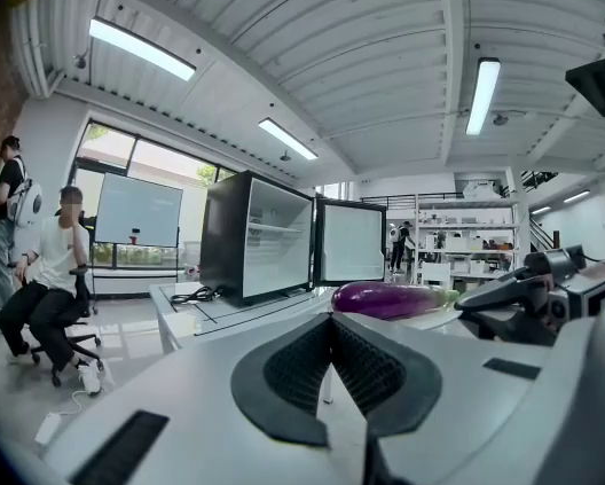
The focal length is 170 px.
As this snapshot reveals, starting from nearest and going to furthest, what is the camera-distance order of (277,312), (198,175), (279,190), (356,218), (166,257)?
(277,312) → (279,190) → (356,218) → (166,257) → (198,175)

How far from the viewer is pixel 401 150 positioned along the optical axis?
2.744 metres

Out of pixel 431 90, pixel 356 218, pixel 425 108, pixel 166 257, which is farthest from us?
pixel 166 257

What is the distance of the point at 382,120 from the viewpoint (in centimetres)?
203.0

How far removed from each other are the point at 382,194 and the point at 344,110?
2885 millimetres

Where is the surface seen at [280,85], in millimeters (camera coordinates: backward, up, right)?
(-1680, 1933, -339)

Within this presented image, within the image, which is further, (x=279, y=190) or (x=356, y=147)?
(x=356, y=147)

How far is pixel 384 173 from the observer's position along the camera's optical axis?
3360 mm

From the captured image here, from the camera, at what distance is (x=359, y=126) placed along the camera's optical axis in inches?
88.68

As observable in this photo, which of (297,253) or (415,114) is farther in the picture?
(415,114)

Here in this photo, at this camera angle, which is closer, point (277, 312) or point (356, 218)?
point (277, 312)

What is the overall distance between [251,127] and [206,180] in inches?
60.57

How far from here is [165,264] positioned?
260.1cm

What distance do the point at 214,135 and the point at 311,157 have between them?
6.404 ft

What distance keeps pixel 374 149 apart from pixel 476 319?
356.9 cm

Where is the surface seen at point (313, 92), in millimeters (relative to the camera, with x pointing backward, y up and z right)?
(-1755, 1910, 85)

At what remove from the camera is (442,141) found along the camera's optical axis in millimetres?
2085

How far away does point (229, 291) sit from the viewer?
2.002 ft

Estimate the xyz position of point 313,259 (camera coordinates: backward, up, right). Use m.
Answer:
(-0.888, -0.089, 0.055)

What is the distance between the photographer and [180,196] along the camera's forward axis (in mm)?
2718

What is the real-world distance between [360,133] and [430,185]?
2631mm

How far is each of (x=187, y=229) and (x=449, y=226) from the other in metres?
4.780

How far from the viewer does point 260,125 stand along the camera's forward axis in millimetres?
2026
